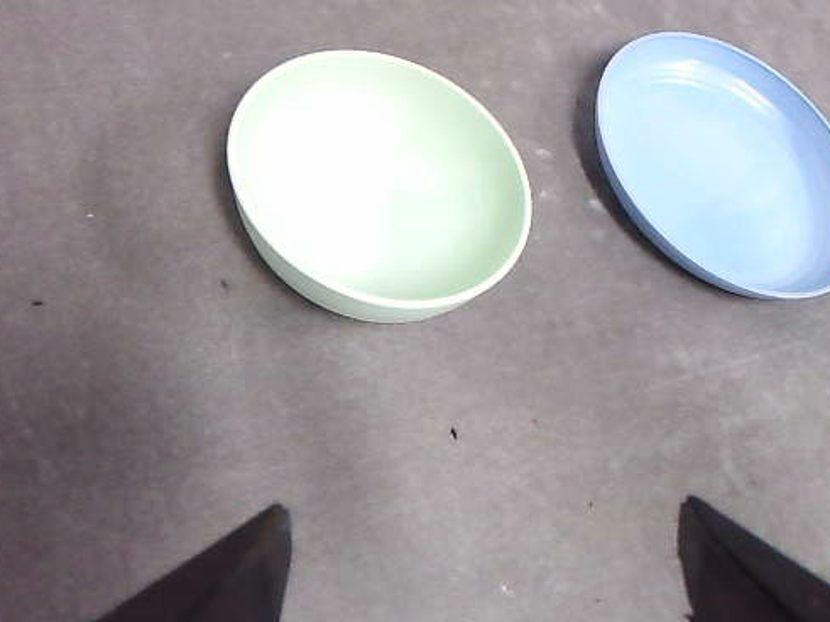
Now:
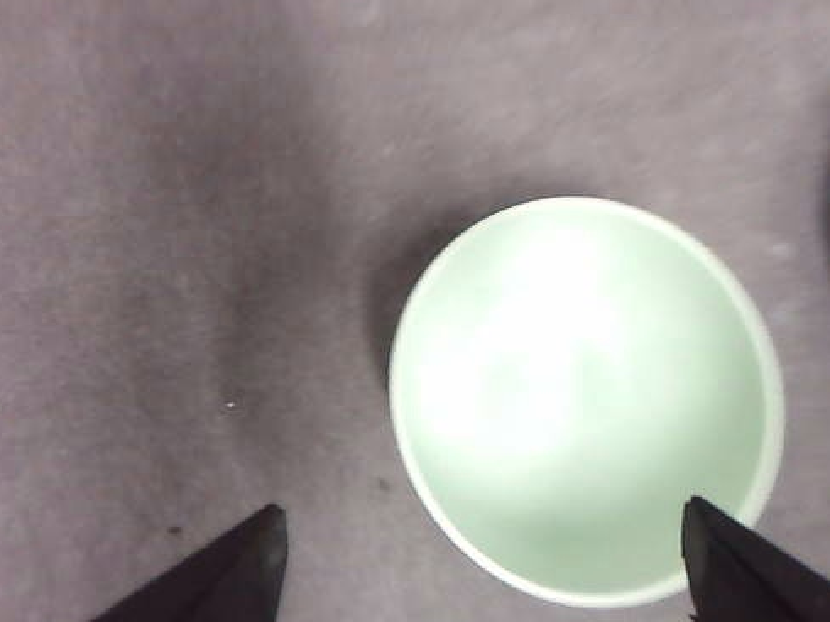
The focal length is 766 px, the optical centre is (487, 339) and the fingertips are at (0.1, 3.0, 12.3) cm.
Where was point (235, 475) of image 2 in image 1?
[93, 267]
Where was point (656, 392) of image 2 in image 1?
[450, 221]
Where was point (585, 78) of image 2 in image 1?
[386, 27]
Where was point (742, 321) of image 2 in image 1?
[507, 150]
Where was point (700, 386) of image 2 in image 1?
[480, 207]
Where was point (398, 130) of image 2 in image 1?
[236, 44]
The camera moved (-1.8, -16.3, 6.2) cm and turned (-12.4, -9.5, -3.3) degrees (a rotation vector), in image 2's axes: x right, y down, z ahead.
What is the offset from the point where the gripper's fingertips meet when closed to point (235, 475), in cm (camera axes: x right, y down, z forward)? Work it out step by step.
Same point in image 1: (93, 267)
Lens distortion: small
Without the rotation = (93, 267) rotated by (12.4, 9.5, 3.3) degrees = (238, 85)
Disparity in y = 85 - 475 = -390 px
Pixels from centre = 85 - 339 = -254 px
Depth = (focal length * move down - pixels from centre * move ahead) / disparity = (766 * (-16.3) - (-254) * 6.2) / (-390) = (-12485.8 - (-1574.8)) / (-390) = -10911 / (-390) = 28.0 cm
Right of the camera = (x - centre x) * depth / focal length = (235 - 487) * 28.0 / 766 = -9.2 cm
Down from the camera = (y - centre y) * depth / focal length = (475 - 339) * 28.0 / 766 = 5.0 cm
From the fingertips = (right, down, depth) - fingertips = (-9.2, 5.0, 28.0) - (0.1, 3.0, 12.3) = (-9.3, 2.0, 15.7) cm
Is that point where the fingertips would close? no
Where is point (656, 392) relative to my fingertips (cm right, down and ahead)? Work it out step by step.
Same point in image 1: (450, 221)
Lens distortion: small
Without the rotation = (450, 221) rotated by (12.4, 9.5, 3.3) degrees = (592, 43)
Disparity in y = 43 - 392 = -349 px
Pixels from centre = 43 - 339 = -296 px
Depth = (focal length * move down - pixels from centre * move ahead) / disparity = (766 * (-16.3) - (-296) * 6.2) / (-349) = (-12485.8 - (-1835.2)) / (-349) = -10650.6 / (-349) = 30.5 cm
Right of the camera = (x - centre x) * depth / focal length = (656 - 487) * 30.5 / 766 = 6.7 cm
Down from the camera = (y - centre y) * depth / focal length = (392 - 339) * 30.5 / 766 = 2.1 cm
From the fingertips = (right, down, depth) - fingertips = (6.7, 2.1, 30.5) - (0.1, 3.0, 12.3) = (6.6, -0.9, 18.2) cm
Is that point where the fingertips would close? no
